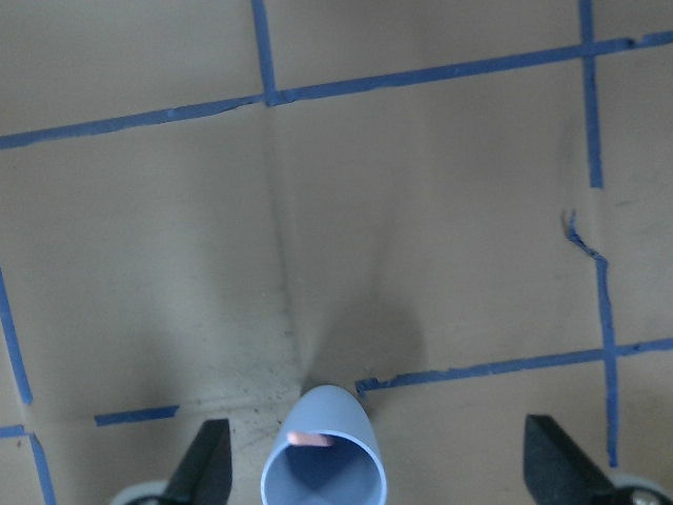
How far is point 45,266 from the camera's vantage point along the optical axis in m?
0.395

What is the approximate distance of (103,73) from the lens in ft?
1.225

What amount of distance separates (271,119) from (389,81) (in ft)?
0.311

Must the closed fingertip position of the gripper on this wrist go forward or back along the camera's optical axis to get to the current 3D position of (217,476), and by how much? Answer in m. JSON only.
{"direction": "back", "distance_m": 0.031}

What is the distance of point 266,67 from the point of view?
0.371 meters

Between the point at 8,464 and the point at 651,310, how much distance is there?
556 mm

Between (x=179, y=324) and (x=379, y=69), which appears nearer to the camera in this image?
(x=379, y=69)

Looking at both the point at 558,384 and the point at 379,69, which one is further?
the point at 558,384

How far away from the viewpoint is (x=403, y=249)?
0.387 m

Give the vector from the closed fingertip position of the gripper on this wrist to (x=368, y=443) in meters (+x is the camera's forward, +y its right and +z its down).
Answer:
(0.146, 0.005, 0.062)

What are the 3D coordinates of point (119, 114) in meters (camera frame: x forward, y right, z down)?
(0.377, -0.174, -0.105)

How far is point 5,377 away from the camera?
1.337 ft

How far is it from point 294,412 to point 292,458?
0.038m

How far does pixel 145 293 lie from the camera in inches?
15.57

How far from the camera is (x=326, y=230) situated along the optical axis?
15.20 inches

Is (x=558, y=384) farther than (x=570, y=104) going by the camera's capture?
Yes

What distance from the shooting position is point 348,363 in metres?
0.400

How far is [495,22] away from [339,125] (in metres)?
0.139

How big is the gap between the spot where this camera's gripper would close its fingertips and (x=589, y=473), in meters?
0.067

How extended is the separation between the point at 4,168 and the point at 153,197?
121 millimetres

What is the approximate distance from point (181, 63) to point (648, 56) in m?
0.354

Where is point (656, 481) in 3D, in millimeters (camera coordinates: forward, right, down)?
(407, 265, 196)

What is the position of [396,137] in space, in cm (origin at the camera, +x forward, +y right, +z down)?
(37.5, 4.2, -8.6)

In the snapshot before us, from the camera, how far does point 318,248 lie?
38.8 cm

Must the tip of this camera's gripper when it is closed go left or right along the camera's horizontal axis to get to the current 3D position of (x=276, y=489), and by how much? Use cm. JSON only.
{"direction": "left", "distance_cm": 5.5}
